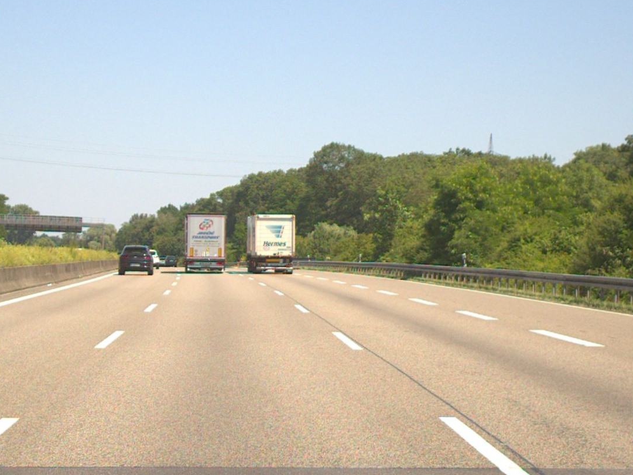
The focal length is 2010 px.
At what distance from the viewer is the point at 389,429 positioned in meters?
16.7

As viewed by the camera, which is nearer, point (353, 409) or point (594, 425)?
point (594, 425)

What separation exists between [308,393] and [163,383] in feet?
7.36

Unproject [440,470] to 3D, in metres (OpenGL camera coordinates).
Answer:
(0.84, -1.57, -13.59)

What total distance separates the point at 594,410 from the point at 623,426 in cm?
158

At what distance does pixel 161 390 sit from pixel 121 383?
1215mm

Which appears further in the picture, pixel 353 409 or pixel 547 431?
pixel 353 409

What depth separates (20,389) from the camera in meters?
20.4

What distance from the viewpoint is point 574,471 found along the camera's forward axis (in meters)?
13.6

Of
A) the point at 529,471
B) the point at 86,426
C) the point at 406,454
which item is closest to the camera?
the point at 529,471

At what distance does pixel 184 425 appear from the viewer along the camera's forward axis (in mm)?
16733

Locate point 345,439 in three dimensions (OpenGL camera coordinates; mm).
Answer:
(225, -1564, -15633)

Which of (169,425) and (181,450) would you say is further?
(169,425)

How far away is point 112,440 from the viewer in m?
15.3

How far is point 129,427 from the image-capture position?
16537 mm

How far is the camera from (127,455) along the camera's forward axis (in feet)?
46.7

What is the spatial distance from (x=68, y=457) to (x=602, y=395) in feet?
25.9

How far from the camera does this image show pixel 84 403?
740 inches

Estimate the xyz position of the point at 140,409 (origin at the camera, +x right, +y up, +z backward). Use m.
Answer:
(-1.59, -1.55, -18.10)

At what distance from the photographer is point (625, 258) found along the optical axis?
66.2 metres

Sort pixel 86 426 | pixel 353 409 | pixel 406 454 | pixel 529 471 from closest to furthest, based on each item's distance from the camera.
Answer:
pixel 529 471, pixel 406 454, pixel 86 426, pixel 353 409

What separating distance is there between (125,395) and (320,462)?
6.13 m

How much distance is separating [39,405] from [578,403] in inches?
204
